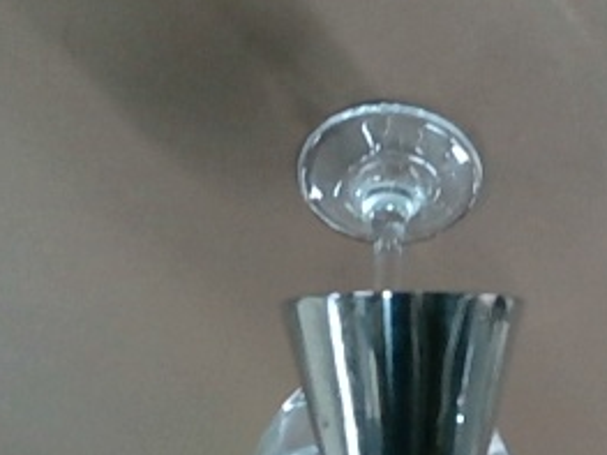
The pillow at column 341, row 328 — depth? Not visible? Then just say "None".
None
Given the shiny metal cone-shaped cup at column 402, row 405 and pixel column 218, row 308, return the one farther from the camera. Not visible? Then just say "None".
pixel column 218, row 308
